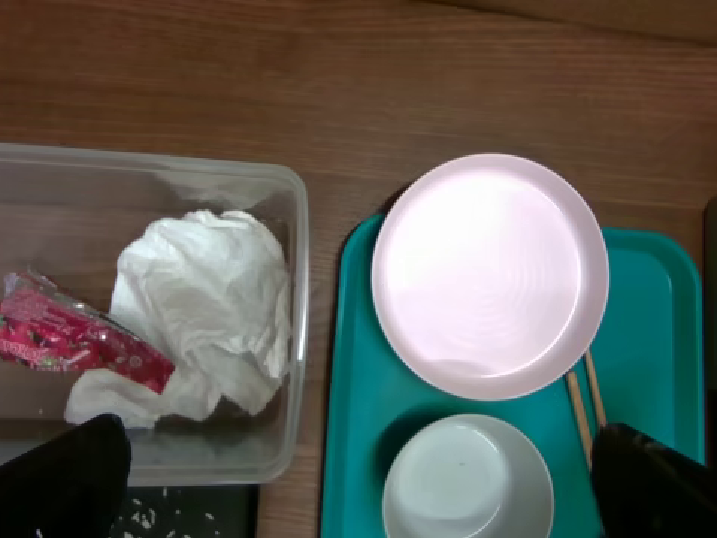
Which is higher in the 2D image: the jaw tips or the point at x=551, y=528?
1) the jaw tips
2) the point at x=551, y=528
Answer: 1
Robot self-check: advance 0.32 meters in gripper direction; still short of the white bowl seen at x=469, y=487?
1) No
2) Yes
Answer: 1
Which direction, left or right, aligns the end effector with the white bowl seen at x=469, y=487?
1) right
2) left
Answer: 1
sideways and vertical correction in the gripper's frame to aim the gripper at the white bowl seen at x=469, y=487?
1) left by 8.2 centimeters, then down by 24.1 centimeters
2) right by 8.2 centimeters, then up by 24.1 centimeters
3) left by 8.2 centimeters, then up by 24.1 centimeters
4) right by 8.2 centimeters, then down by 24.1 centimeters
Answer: 4
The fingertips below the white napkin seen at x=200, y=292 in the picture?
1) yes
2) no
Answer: 1
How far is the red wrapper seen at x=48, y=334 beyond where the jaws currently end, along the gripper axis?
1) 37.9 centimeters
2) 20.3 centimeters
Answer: 2
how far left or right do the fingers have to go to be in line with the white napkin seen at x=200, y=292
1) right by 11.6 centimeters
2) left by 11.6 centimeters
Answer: 2
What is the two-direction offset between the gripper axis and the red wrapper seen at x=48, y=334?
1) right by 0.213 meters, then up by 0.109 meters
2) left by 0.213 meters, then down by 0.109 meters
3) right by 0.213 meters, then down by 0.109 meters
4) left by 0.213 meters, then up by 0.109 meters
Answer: 2
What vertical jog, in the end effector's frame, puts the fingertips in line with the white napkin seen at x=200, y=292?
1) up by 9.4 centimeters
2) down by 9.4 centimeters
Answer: 2
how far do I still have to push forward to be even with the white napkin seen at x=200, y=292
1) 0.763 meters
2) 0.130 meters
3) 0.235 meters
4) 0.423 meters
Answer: 3
